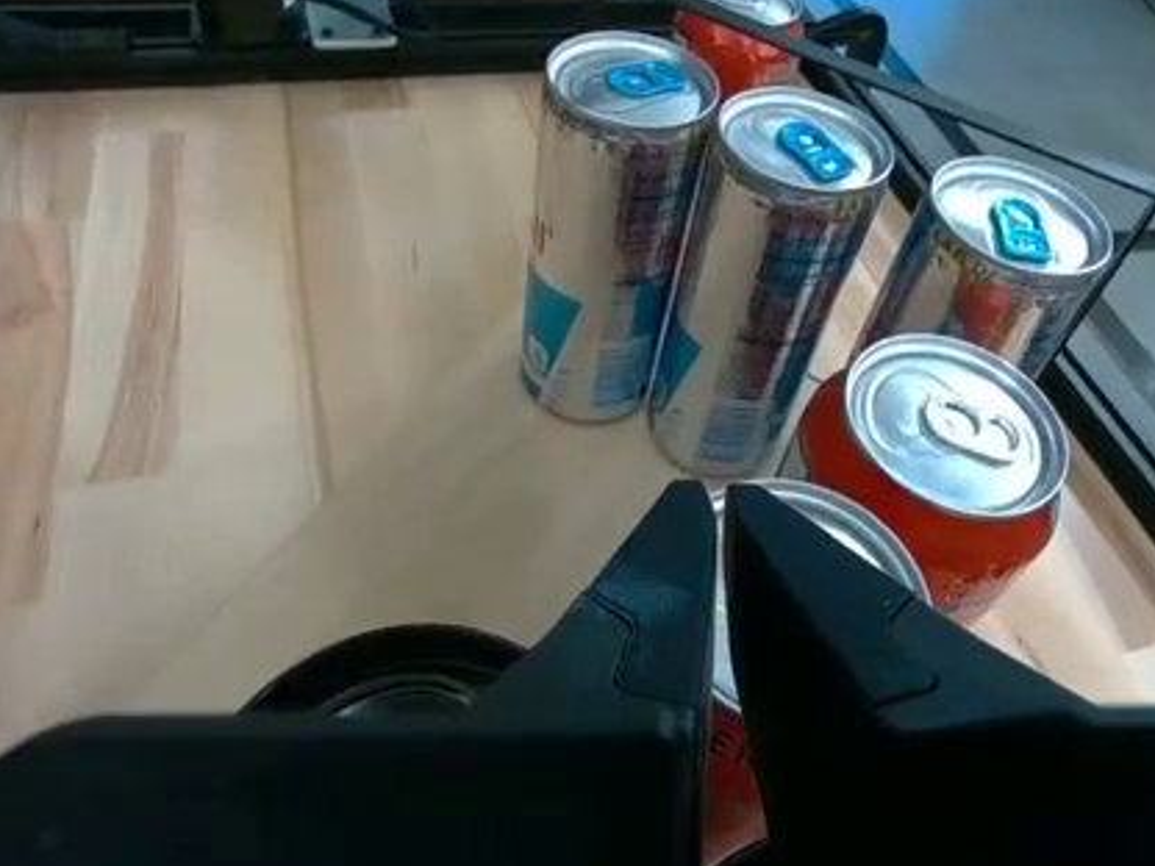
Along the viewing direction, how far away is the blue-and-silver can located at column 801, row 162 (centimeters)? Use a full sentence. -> Looking through the camera, the blue-and-silver can located at column 801, row 162 is about 25.6 centimeters away.
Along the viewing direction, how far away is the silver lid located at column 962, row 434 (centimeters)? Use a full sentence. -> Looking through the camera, the silver lid located at column 962, row 434 is about 21.0 centimeters away.
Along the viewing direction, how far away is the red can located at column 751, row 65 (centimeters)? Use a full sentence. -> Looking through the camera, the red can located at column 751, row 65 is about 43.6 centimeters away.
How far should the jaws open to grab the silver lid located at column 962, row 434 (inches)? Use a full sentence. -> The silver lid located at column 962, row 434 has a width of 2.1 inches.
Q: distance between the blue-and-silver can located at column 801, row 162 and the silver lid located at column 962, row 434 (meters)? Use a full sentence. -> Between the blue-and-silver can located at column 801, row 162 and the silver lid located at column 962, row 434, the distance is 0.092 meters.
